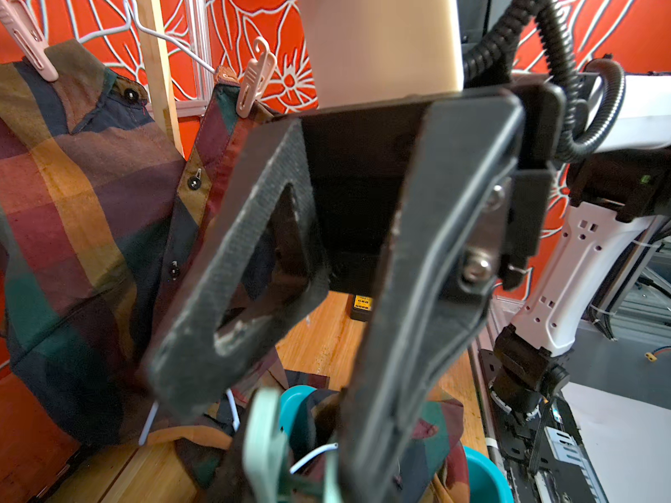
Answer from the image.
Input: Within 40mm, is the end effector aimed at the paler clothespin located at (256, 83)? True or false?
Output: false
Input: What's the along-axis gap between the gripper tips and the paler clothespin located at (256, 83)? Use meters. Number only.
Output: 0.216
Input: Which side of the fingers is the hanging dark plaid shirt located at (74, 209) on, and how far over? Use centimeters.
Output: 22.0 to the left
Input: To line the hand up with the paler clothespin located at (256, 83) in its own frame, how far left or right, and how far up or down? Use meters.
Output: 0.043 to the left / 0.094 up
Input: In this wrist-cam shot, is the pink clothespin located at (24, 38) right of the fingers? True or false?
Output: false
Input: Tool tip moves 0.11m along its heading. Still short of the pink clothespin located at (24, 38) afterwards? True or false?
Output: true
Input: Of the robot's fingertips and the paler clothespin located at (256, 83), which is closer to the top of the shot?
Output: the paler clothespin located at (256, 83)
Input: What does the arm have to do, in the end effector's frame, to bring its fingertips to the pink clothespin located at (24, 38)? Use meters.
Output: 0.242 to the left / 0.126 up / 0.228 forward
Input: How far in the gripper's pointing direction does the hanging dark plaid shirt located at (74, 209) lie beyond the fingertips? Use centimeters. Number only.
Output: 19.0
